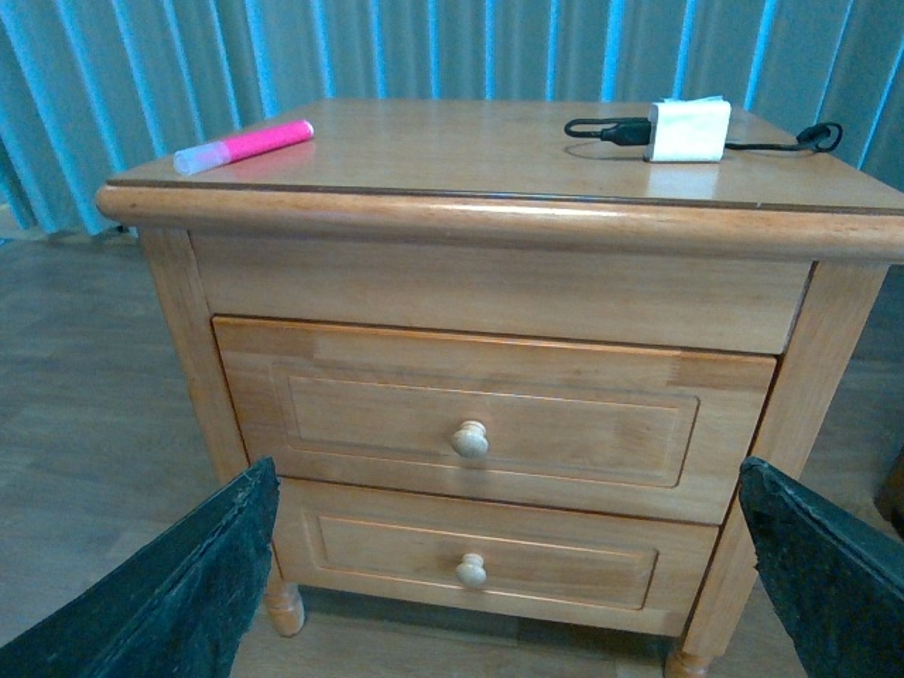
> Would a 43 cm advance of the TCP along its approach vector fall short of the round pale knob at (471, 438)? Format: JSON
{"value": false}
